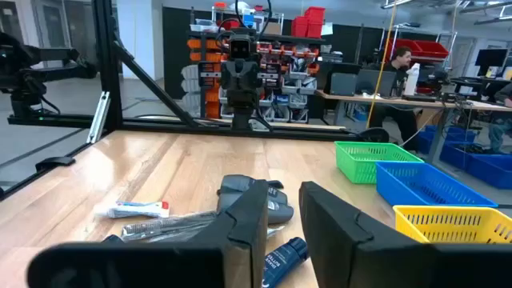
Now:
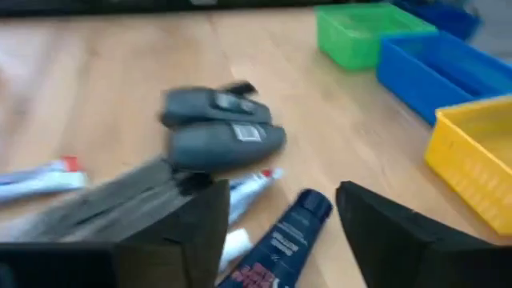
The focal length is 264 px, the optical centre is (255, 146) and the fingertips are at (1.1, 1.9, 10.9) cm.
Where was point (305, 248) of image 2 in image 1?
[285, 267]
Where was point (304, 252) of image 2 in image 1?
[284, 270]
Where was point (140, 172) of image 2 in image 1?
[198, 216]
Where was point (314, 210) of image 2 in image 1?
[297, 249]
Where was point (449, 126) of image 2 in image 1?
[401, 217]
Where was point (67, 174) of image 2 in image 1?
[160, 209]
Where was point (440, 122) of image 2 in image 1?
[397, 214]
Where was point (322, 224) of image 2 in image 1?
[301, 261]
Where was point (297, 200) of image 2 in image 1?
[288, 241]
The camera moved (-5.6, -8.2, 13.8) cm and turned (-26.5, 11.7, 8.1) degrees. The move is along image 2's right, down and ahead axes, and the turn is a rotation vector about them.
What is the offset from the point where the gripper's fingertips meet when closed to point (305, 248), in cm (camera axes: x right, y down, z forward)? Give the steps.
In image 1: (285, 267)
Lens distortion: small
Without the rotation = (285, 267) rotated by (26.5, -11.7, -8.1) degrees = (237, 136)
Parallax in y = 136 - 248 = -112 px
Pixels from centre = 136 - 146 = -10 px
Depth = (focal length · move down - pixels from centre · move ahead) / parallax = (264 · (-8.2) - (-10) · 13.8) / (-112) = (-2164.8 - (-138)) / (-112) = -2026.8 / (-112) = 18.1 cm
Right of the camera = (x - centre x) · depth / focal length = (305 - 255) · 18.1 / 264 = 3.4 cm
Down from the camera = (y - centre y) · depth / focal length = (248 - 146) · 18.1 / 264 = 7.0 cm
Offset = (right, down, depth) - fingertips = (3.4, 7.0, 18.1) - (1.1, 1.9, 10.9) = (2.3, 5.1, 7.2) cm
Between the fingers? no
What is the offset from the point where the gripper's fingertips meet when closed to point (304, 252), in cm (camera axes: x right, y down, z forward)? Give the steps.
In image 1: (284, 270)
Lens distortion: small
Without the rotation = (284, 270) rotated by (26.5, -11.7, -8.1) degrees = (236, 139)
Parallax in y = 139 - 252 = -113 px
Pixels from centre = 139 - 146 = -7 px
Depth = (focal length · move down - pixels from centre · move ahead) / parallax = (264 · (-8.2) - (-7) · 13.8) / (-113) = (-2164.8 - (-96.6)) / (-113) = -2068.2 / (-113) = 18.3 cm
Right of the camera = (x - centre x) · depth / focal length = (304 - 255) · 18.3 / 264 = 3.4 cm
Down from the camera = (y - centre y) · depth / focal length = (252 - 146) · 18.3 / 264 = 7.3 cm
Offset = (right, down, depth) - fingertips = (3.4, 7.3, 18.3) - (1.1, 1.9, 10.9) = (2.3, 5.4, 7.4) cm
Between the fingers? no
